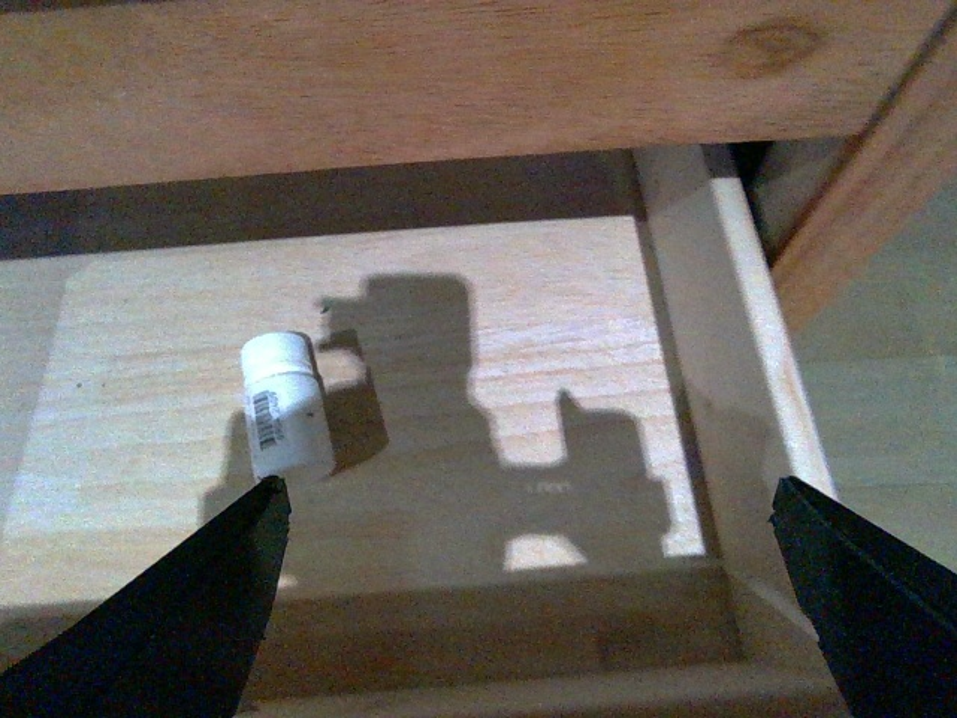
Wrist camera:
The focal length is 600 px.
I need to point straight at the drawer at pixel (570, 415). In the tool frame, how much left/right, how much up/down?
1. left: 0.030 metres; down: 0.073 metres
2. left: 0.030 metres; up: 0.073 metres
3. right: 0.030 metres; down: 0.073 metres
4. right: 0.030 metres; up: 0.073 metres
3
